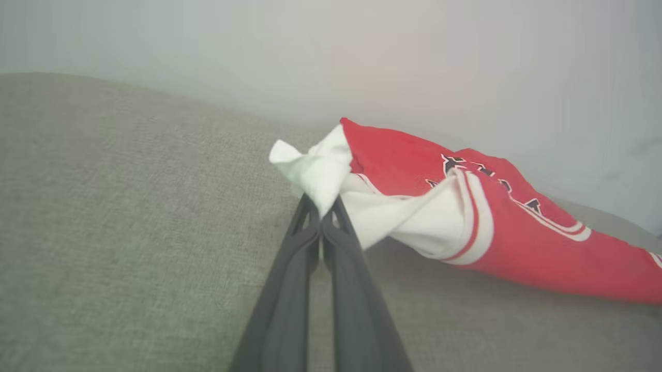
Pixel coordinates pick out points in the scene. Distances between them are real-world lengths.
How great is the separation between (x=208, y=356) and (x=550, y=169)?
28.24 inches

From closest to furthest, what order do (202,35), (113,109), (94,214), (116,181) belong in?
(94,214) < (116,181) < (113,109) < (202,35)

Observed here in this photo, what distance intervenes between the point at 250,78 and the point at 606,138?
72.8 cm

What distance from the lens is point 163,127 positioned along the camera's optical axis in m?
0.23

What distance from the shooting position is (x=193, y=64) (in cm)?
40.9

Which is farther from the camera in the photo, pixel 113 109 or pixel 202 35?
pixel 202 35

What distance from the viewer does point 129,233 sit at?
0.489 feet

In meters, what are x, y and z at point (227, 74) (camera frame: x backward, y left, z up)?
(-0.421, 0.169, 0.174)

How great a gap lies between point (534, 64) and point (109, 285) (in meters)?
0.59

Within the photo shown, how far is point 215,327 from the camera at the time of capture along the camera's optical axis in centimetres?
12.7

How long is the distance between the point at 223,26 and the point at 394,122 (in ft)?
1.06

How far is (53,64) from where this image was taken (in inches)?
15.98

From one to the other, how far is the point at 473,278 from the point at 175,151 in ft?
0.88

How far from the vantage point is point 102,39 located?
0.38 metres

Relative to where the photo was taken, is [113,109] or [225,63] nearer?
[113,109]

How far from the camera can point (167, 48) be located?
1.292ft

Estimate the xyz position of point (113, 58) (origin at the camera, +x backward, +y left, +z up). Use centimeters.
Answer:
(-40.2, 35.6, 19.9)

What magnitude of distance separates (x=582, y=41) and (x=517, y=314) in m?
0.46

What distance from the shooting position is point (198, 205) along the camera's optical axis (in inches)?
6.98

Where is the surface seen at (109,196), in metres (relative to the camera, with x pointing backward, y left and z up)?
(-0.163, 0.145, -0.012)

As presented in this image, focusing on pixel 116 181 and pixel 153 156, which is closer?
pixel 116 181

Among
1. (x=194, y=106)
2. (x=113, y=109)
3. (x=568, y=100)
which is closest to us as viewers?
(x=113, y=109)

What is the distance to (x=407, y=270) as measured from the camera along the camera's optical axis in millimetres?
189
